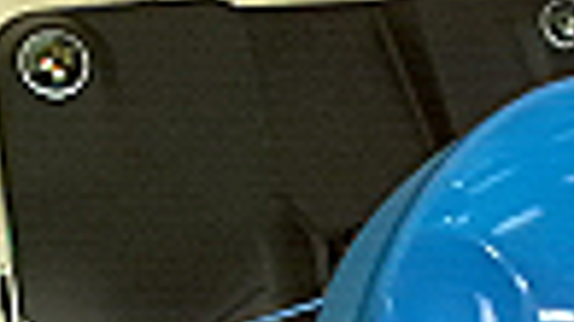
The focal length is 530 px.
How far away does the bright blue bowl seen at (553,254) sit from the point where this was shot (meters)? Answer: 0.196 meters from the camera.
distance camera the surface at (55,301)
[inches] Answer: It's about 14.6 inches away.
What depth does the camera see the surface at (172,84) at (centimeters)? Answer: Somewhere near 44.4 centimeters.
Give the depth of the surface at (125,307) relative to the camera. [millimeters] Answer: That's 386 millimeters.
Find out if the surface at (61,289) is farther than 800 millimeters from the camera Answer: No
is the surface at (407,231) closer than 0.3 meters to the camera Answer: Yes
